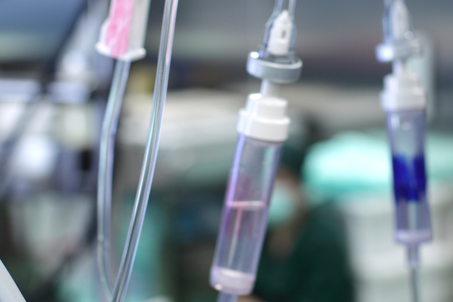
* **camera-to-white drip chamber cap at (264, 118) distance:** 39 cm.
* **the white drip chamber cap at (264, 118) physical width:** 2 cm.
